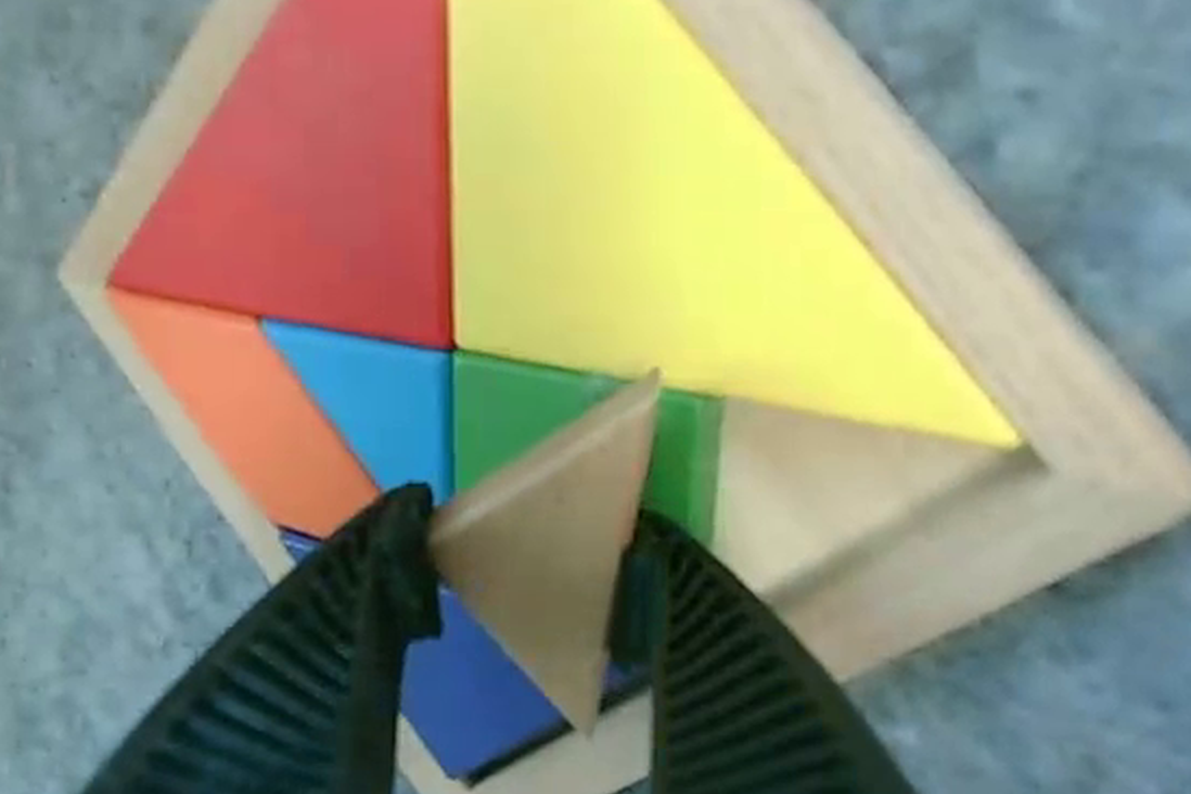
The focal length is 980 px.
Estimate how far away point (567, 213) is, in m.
0.116
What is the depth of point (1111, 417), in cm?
9.4
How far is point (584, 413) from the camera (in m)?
0.115
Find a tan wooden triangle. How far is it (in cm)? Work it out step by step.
Pixel: (545, 532)
Opposite edges: (433, 521), (620, 559)
Size in pixels = √((620 - 433)² + (559 - 521)²) = 191 px
Real size ≈ 2.3 cm
Distance from the camera = focal length · real size / size in pixels = 980 · 2.3 / 191 = 11.8 cm
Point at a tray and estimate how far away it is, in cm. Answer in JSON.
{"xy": [1066, 402], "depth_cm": 9.6}
